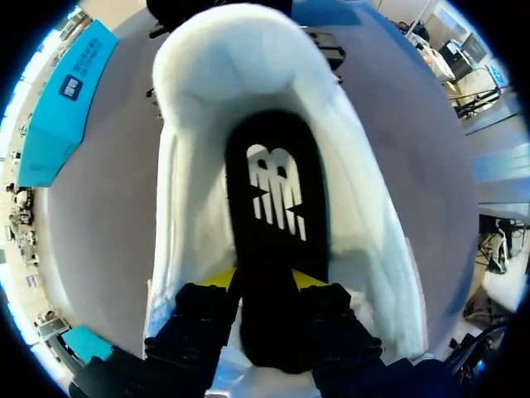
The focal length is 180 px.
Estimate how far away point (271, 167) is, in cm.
10.1
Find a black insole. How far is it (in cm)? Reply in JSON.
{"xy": [277, 205], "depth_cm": 10.2}
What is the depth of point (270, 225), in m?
0.103
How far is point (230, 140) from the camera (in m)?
0.102
